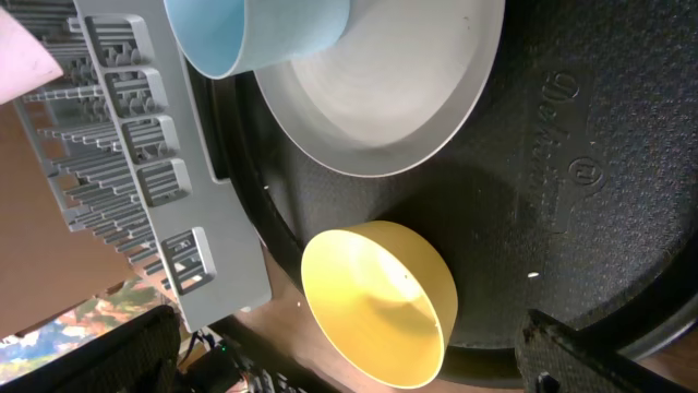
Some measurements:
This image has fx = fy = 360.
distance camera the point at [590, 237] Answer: 0.177 meters
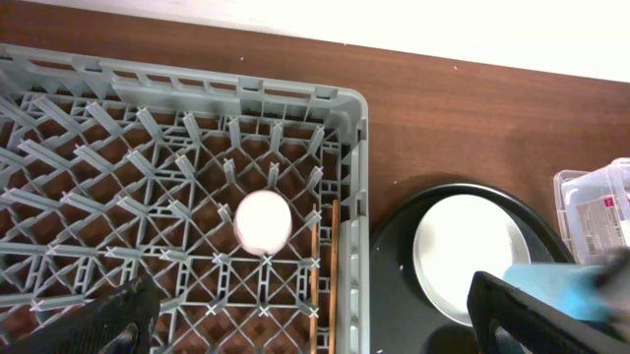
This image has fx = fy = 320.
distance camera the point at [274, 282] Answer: 0.415 meters
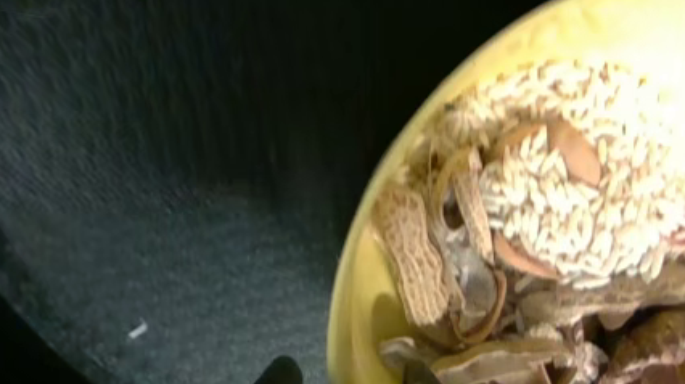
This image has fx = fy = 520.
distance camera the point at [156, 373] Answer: 0.132 meters
